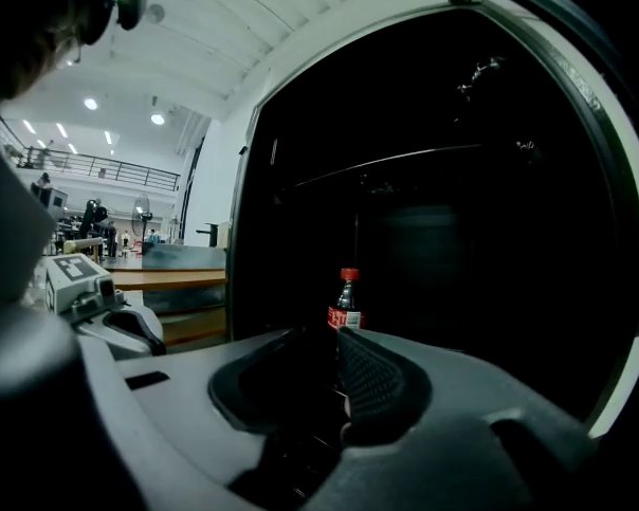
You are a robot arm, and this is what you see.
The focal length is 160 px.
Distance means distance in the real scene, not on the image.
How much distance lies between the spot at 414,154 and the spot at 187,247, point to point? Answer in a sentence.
It's about 99.9 centimeters.

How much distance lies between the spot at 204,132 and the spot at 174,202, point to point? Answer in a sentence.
It's about 274.0 centimeters.

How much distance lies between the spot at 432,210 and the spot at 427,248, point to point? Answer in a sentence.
It's about 8.8 centimeters.

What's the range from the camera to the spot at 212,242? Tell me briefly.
About 102.5 centimeters from the camera.

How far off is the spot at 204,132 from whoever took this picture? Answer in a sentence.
It's roughly 387.6 centimeters from the lens.

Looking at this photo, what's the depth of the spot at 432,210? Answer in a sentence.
The depth is 31.1 centimeters.

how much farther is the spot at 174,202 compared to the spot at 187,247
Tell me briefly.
Close to 378.2 centimeters.

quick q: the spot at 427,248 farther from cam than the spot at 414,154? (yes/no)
yes

